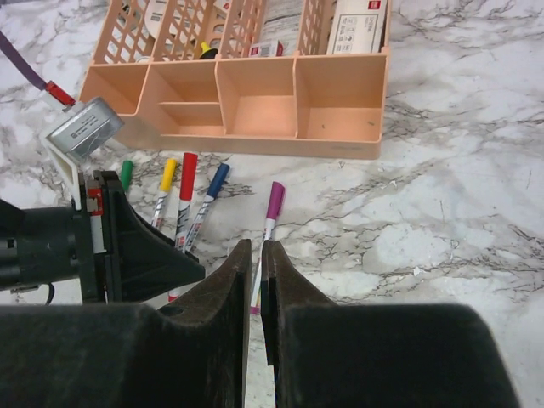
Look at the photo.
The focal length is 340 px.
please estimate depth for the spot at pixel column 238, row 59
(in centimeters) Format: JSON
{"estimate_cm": 32.6}

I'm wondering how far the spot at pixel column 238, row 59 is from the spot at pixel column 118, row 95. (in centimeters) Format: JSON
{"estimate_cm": 18.5}

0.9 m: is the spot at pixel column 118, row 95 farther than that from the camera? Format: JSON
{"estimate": false}

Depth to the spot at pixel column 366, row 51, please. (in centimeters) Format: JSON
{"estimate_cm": 34.8}

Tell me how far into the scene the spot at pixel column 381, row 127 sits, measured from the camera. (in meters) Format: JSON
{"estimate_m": 0.313}

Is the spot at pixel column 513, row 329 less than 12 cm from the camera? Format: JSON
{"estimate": false}

